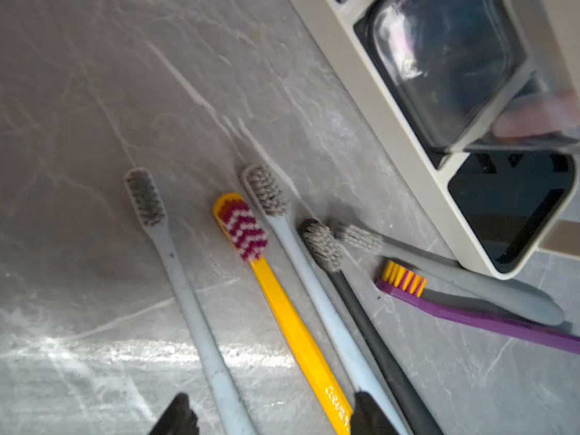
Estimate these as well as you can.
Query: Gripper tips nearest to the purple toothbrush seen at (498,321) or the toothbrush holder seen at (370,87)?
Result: Should be the toothbrush holder.
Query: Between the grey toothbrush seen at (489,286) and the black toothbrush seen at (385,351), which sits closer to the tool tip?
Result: I'd say the black toothbrush.
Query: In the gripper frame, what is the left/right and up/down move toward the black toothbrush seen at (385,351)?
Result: Aligning the claw with the black toothbrush seen at (385,351) in the gripper's own frame takes 0.055 metres to the right and 0.048 metres down.
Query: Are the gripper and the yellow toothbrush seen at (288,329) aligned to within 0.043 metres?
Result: Yep
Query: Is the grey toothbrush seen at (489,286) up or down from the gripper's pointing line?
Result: In the gripper's frame, pointing straight at the grey toothbrush seen at (489,286) requires the gripper to move down.
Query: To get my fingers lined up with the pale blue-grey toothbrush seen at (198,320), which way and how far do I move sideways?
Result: Looks like 0.031 metres to the left.
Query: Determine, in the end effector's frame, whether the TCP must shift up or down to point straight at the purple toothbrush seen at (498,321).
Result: Move the gripper down.
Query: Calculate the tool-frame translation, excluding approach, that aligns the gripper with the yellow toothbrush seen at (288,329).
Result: To line the gripper up with the yellow toothbrush seen at (288,329) in its own frame, it should move 0.006 metres to the right and 0.023 metres down.
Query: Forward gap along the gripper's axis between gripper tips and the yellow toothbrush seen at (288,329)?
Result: 0.053 metres along the approach axis.
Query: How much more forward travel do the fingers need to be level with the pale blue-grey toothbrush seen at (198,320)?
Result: Something like 0.047 metres.
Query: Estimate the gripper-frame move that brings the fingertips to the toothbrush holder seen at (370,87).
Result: Move 0.038 metres to the right, 0.067 metres up and 0.085 metres forward.
